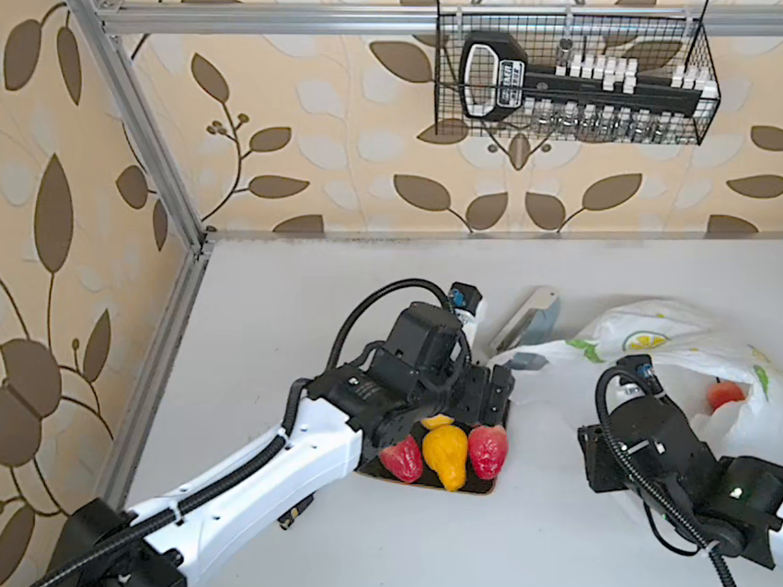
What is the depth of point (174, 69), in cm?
102.1
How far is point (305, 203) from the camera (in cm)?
120.2
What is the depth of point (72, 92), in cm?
92.5
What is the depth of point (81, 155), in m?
0.899
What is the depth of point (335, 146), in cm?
112.0
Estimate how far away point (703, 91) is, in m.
0.842
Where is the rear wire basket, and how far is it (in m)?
(499, 74), 0.850 m
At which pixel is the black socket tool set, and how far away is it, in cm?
(608, 95), 84.1 cm
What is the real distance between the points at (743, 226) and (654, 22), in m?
0.477
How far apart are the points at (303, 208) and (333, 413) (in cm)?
73.1
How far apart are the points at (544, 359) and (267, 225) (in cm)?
66.0
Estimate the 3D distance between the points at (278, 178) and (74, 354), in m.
0.433
